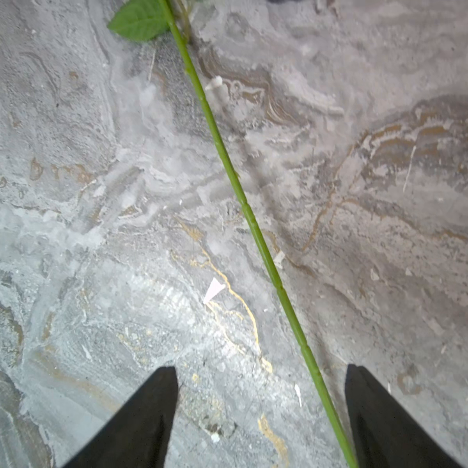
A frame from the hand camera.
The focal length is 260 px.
Approach-axis distance from fingertips to the green stem @ (266,256), please. (Unit: millimeters) Reply in plain English.
Answer:
That'd be 80 millimetres.
